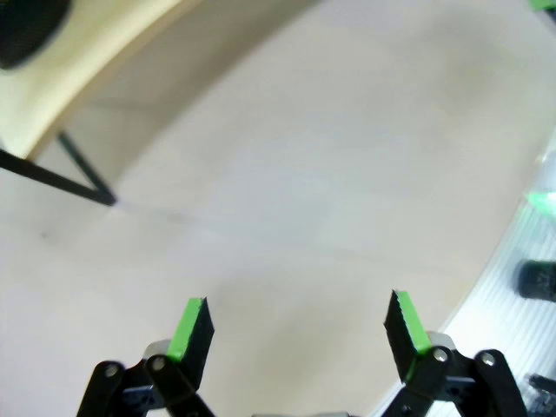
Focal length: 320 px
The distance between the lens and the point at x=254, y=218 is 31.8 cm.
From where the picture was taken, the point at x=260, y=234 is about 31.8 cm away.
The segment joining the point at x=249, y=101 and the point at x=21, y=184 has a length of 30.1 cm.
The z-distance from the camera to the point at x=329, y=134 is 33.3 cm.
From the viewpoint of this photo, the point at x=21, y=184 is 29.5 cm away.
The z-distance from the camera to the point at x=280, y=196 is 32.3 cm.
